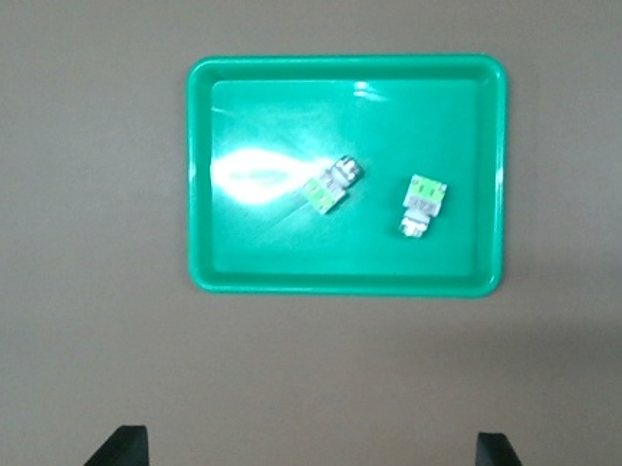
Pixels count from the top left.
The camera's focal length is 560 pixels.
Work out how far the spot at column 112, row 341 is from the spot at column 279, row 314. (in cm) 19.9 centimeters
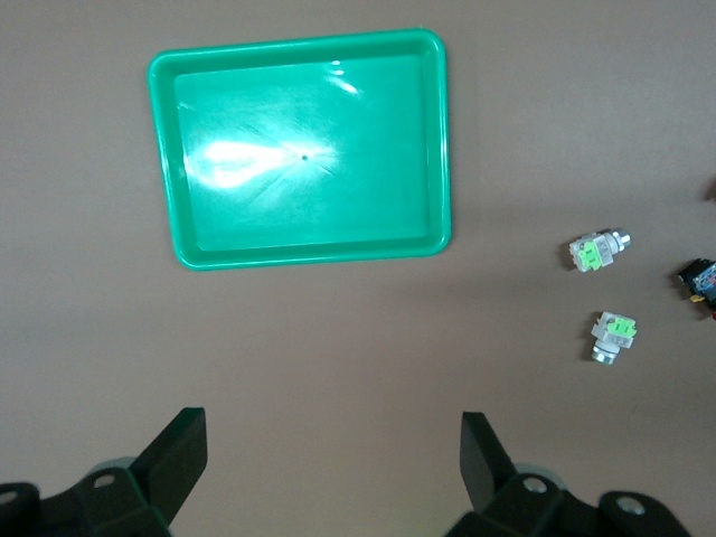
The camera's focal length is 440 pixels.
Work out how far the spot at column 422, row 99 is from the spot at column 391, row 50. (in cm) 6.4 centimeters
